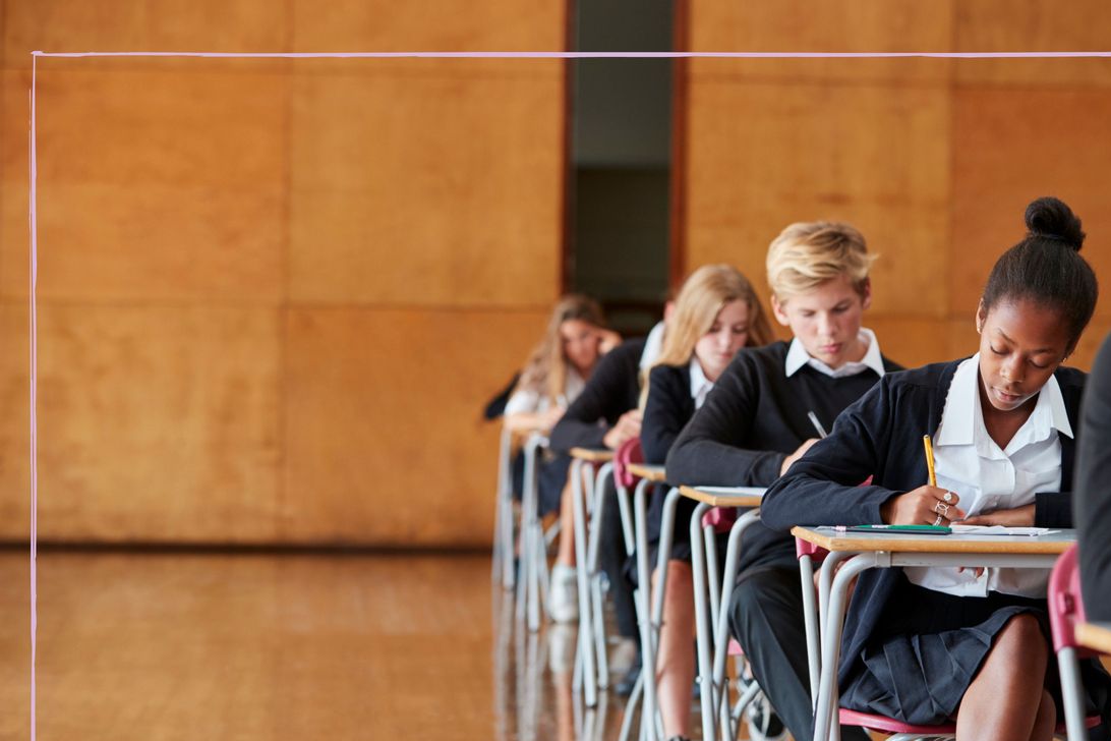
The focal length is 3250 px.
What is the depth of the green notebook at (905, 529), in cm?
497.5
